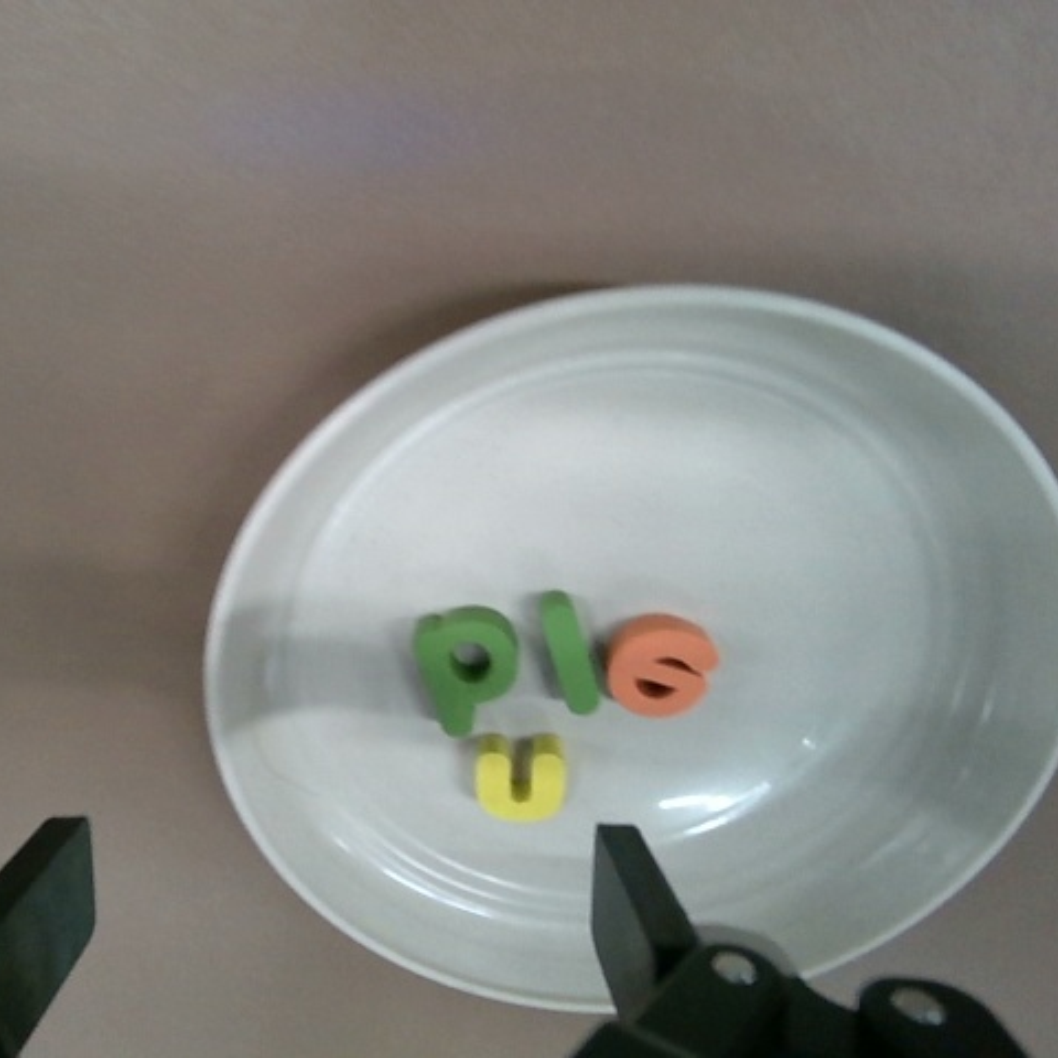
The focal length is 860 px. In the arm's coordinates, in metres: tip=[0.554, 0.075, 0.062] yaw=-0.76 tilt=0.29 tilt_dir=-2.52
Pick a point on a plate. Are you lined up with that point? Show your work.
Plate: pixel (750, 463)
Going straight down, the gripper lands at: (374, 674)
Offset right in the image ≈ 0.087 m
Offset up in the image ≈ 0.058 m
Image right, in the arm's axes = (cos(yaw), sin(yaw)) = (cos(-0.76), sin(-0.76)) = (0.725, -0.689)
Image up, in the arm's axes = (-sin(yaw), cos(yaw)) = (0.689, 0.725)
Move = offset right × image right + offset up × image up = 0.087 × (0.725, -0.689) + 0.058 × (0.689, 0.725) = (0.103, -0.018) m
New position = tip + move = (0.554, 0.075) + (0.103, -0.018) = (0.657, 0.057) m
Distance to move = √(0.103² + (-0.018)²) = 0.105 m
Lined up (within 0.02 m)? 0.105 ≥ 0.02, so no
